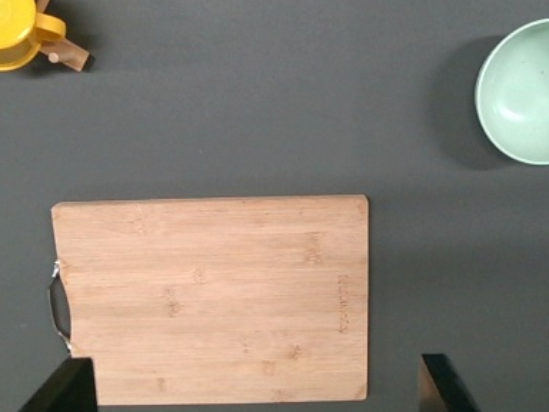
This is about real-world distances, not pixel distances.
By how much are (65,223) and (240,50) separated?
0.842ft

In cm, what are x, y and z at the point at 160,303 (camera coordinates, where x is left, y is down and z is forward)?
(12.2, 10.5, 60.7)

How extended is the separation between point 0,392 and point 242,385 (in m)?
0.28

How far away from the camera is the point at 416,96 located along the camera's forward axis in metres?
0.55

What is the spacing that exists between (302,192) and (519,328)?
0.947 ft

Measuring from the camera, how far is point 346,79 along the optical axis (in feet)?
1.79

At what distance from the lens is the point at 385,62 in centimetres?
54.1

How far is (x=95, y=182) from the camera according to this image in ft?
1.92

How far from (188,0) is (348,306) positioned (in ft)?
1.17

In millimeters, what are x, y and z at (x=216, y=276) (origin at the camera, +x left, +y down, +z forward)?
(61, 75, 595)

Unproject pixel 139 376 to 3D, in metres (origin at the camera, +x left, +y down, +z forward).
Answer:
(0.150, 0.191, 0.632)

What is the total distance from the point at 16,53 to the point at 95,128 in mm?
113

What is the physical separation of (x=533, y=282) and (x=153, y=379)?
17.09 inches

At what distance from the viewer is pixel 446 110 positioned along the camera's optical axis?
1.809 feet

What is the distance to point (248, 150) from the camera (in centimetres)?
57.0

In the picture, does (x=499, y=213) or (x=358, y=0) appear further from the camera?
(x=499, y=213)

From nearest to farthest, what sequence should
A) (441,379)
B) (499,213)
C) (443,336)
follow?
1. (441,379)
2. (499,213)
3. (443,336)

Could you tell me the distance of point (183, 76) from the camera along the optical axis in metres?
0.55

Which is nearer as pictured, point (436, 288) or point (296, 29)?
point (296, 29)

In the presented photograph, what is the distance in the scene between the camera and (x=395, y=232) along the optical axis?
58.7cm

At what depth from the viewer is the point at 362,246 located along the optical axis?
1.905ft

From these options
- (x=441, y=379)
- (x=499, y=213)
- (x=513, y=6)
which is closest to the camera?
(x=441, y=379)

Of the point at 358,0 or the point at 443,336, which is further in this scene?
the point at 443,336
